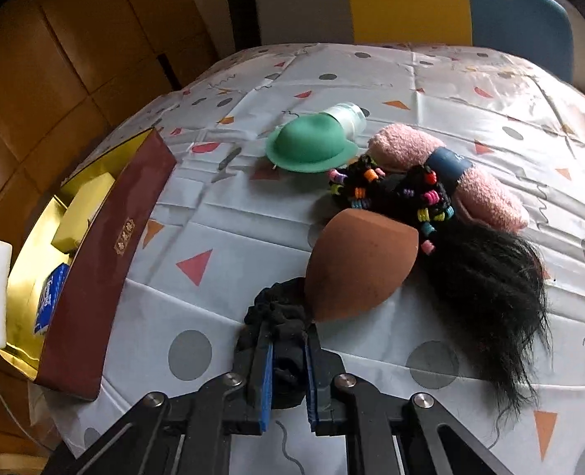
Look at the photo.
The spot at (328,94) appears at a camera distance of 30cm.
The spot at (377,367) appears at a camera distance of 11cm.
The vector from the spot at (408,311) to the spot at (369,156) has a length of 10cm.
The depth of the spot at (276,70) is 42cm.
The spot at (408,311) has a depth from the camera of 12cm.
